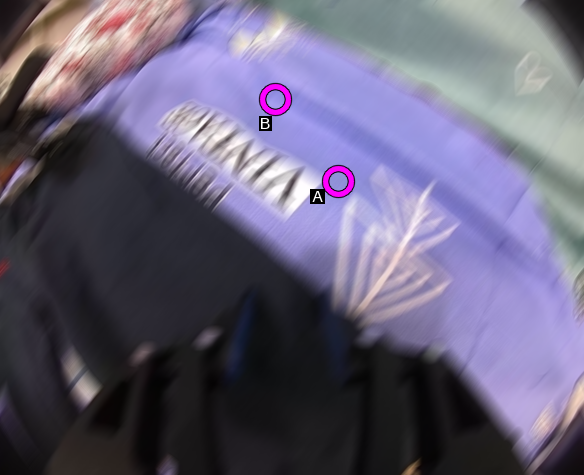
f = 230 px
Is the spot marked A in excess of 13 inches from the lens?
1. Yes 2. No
2
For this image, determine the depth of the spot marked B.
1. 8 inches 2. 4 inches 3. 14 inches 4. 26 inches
1
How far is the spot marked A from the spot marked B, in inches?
5 inches
